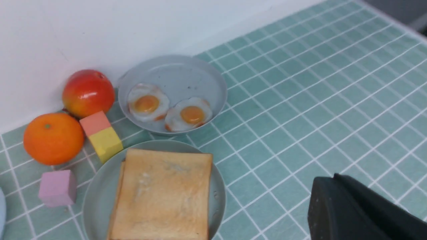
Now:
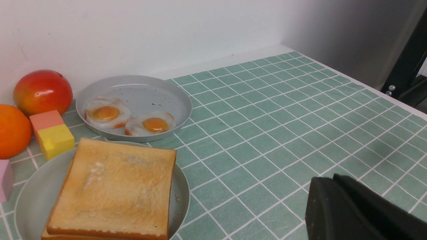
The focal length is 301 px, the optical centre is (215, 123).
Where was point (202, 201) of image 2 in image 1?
[238, 196]
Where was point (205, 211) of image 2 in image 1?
[241, 207]
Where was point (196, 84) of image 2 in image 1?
[231, 56]
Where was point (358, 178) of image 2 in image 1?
[393, 164]
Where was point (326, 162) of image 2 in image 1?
[362, 147]
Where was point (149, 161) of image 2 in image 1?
[189, 168]
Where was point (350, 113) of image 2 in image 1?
[396, 81]
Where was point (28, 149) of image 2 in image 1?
[83, 149]
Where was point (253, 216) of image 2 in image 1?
[285, 212]
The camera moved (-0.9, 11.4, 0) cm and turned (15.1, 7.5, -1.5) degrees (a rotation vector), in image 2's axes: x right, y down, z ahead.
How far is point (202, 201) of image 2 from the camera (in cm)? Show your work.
In image 1: (238, 196)
Lens distortion: small
With the camera's turn undone = (238, 196) rotated by (-15.1, -7.5, 1.5) degrees = (195, 288)
Parallax in y = 288 - 201 = 87 px
Pixels from centre = 288 - 123 = 165 px
Depth = (focal length · move down - pixels from centre · move ahead) / parallax = (301 · 11.4 - 165 · 0) / 87 = (3431.4 - 0) / 87 = 3431.4 / 87 = 39.4 cm
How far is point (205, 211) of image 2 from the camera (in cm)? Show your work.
In image 1: (241, 207)
Lens distortion: small
With the camera's turn undone = (241, 207) rotated by (-15.1, -7.5, 1.5) degrees = (198, 302)
Parallax in y = 302 - 211 = 91 px
Pixels from centre = 302 - 123 = 179 px
Depth = (focal length · move down - pixels from centre · move ahead) / parallax = (301 · 11.4 - 179 · 0) / 91 = (3431.4 - 0) / 91 = 3431.4 / 91 = 37.7 cm
